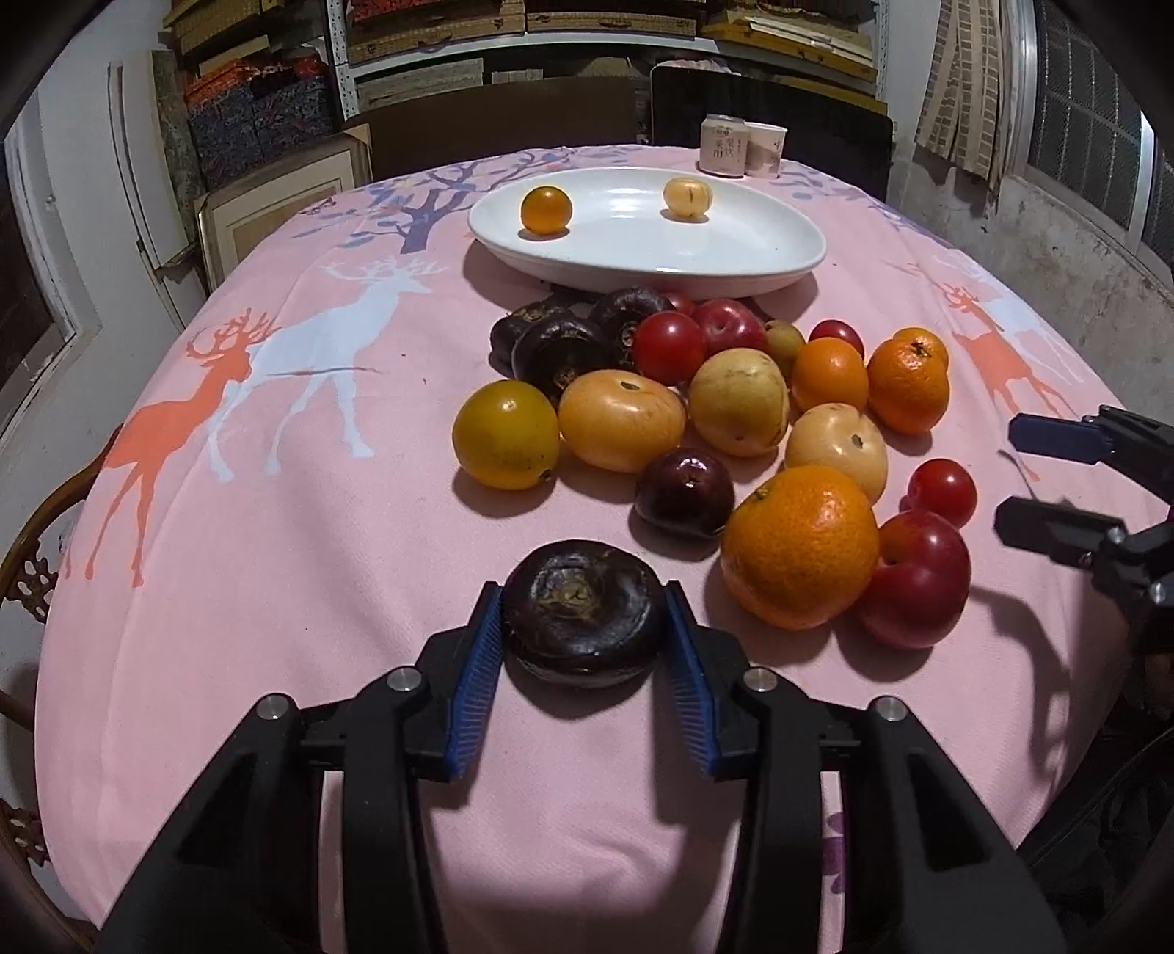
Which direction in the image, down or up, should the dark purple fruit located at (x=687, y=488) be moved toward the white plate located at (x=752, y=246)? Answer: Up
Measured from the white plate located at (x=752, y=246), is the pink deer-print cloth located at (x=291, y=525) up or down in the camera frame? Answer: Down
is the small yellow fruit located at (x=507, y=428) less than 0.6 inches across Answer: Nope
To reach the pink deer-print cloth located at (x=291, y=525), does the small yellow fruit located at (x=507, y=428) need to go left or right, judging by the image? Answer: Left
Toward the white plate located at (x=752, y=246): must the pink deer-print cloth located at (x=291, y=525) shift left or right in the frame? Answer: Right
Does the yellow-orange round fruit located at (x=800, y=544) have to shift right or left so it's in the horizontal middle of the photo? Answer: Left
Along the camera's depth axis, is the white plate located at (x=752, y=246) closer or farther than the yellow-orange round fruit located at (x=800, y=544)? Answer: Farther
